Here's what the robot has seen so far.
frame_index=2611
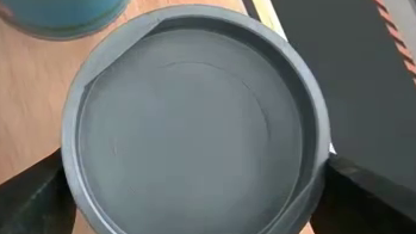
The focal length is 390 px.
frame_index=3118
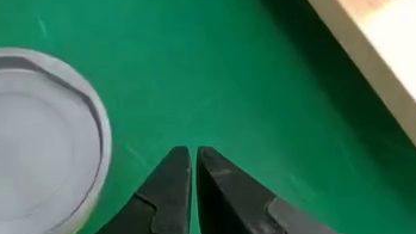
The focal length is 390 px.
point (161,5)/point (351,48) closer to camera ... point (351,48)
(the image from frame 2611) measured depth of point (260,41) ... 4 inches
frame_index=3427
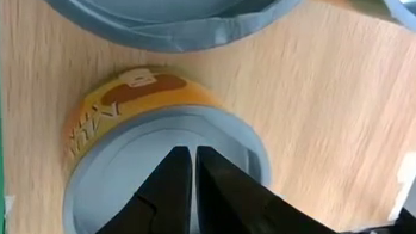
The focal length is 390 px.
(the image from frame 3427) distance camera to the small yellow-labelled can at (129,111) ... 4 inches
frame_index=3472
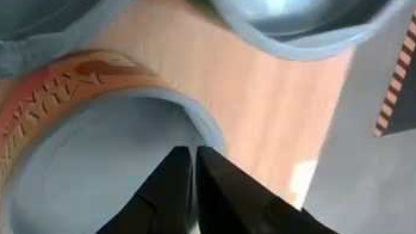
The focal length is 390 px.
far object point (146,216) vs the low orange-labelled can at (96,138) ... the low orange-labelled can at (96,138)
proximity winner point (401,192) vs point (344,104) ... point (344,104)
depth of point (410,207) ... 100 inches
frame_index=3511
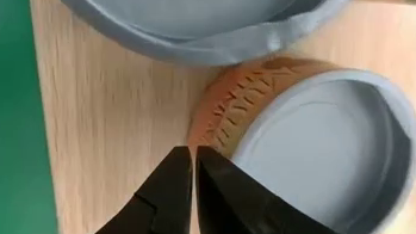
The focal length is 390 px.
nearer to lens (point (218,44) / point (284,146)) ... point (218,44)
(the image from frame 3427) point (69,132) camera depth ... 5 inches
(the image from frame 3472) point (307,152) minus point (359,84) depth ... -60 inches
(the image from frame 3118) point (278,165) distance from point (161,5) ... 4 inches
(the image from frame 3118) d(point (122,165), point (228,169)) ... 3 inches
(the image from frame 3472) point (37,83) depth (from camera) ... 4 inches
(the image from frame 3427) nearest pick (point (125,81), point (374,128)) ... point (125,81)
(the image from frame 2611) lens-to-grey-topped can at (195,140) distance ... 4 inches
